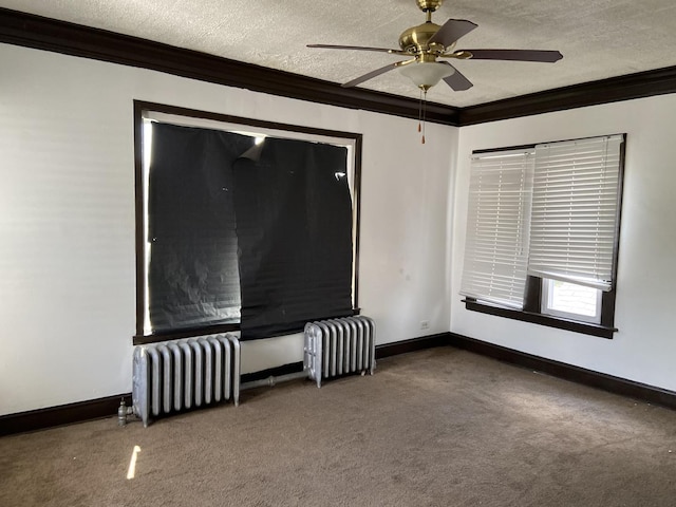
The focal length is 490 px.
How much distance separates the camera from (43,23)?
3076 millimetres

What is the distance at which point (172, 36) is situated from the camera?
332 cm

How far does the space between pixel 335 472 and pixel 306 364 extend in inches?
62.2

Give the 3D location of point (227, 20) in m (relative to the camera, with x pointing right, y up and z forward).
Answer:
(-0.68, 1.44, 3.00)

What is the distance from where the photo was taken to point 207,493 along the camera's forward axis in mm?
2619

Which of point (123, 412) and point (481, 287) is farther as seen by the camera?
point (481, 287)

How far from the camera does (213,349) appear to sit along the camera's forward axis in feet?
12.0

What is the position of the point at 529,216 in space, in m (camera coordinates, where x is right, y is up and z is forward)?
(1.91, 0.37, 4.85)

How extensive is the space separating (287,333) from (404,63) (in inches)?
104

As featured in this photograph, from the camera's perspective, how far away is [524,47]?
334 centimetres

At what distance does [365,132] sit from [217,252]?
1.94 meters

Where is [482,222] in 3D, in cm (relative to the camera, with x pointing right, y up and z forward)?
(158, 34, 532)

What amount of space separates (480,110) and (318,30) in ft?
8.98

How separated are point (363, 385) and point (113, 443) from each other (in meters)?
2.06

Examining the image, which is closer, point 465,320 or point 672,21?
point 672,21

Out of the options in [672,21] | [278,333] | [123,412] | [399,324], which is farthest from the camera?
[399,324]

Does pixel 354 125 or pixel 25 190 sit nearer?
pixel 25 190

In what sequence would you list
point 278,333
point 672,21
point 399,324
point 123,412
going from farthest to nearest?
1. point 399,324
2. point 278,333
3. point 123,412
4. point 672,21

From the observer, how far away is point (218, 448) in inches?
123

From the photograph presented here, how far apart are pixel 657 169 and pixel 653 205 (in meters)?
0.29

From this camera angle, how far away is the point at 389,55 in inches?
142

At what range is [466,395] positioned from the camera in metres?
4.15

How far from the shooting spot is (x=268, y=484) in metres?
2.73
